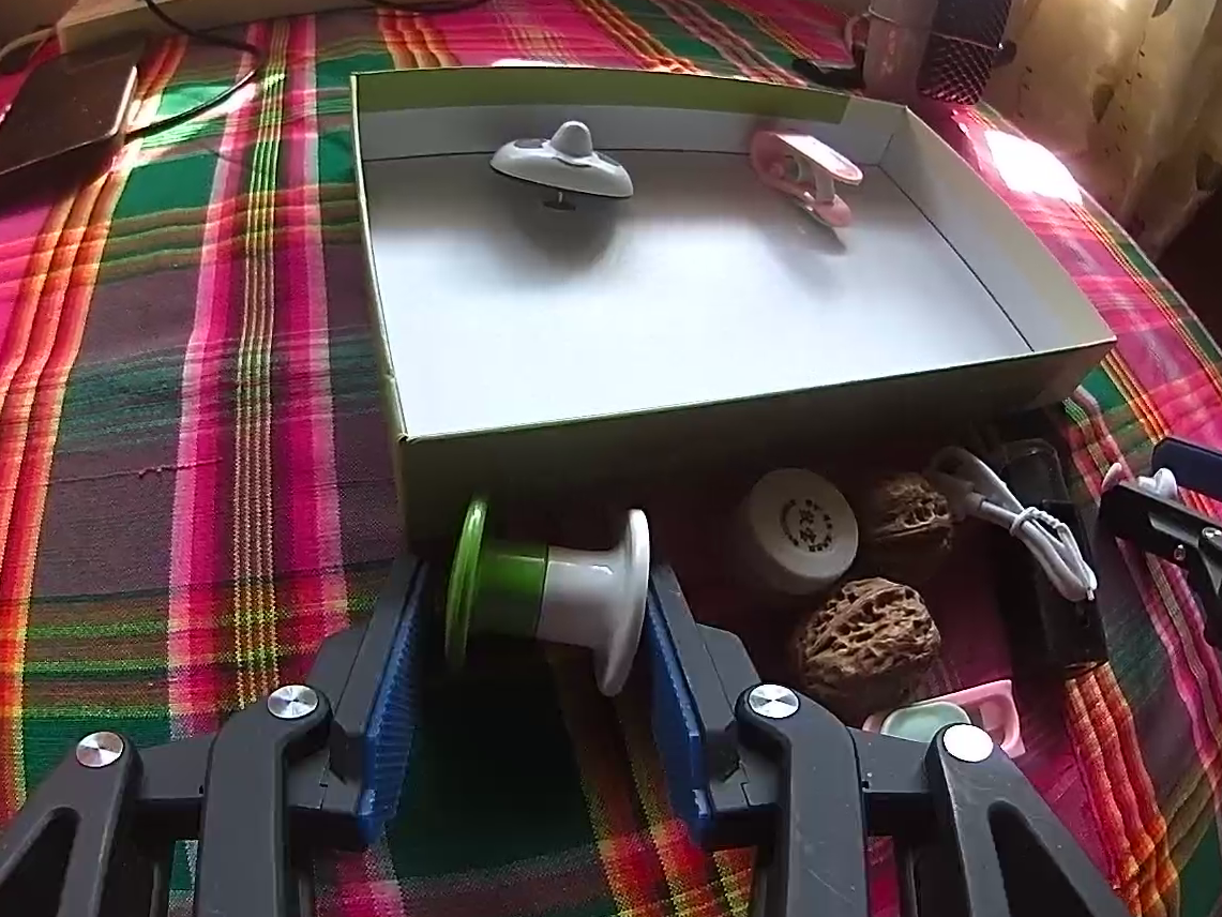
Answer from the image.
(1) Moving the white round cup horizontally to reach the grey top-like toy: right or left?
Solution: left
(2) in the photo, does the grey top-like toy have to go down or up to get to the black case near (1053, 600)?
Solution: down
(3) In the frame, which way do you look from the shallow grey box near (744, 419) to find the black case near (1053, 600): down or up?
Solution: down
(4) Getting the grey top-like toy to the black case near (1053, 600) means moving it which way on screen, right or left?
Solution: right
(5) Someone wants to drag the black case near (1053, 600) to the shallow grey box near (744, 419). Do they drag it right or left in the picture?
Solution: left
(6) Imagine the robot picked up the white round cup and placed it at the grey top-like toy. Would it have moved the object closer to the camera or farther from the camera?
Solution: farther
(7) To get the grey top-like toy onto the white round cup, is the required image direction down or up?
Solution: down
(8) How does the shallow grey box near (744, 419) compare with the grey top-like toy in distance from the camera? Answer closer or farther.
Solution: closer
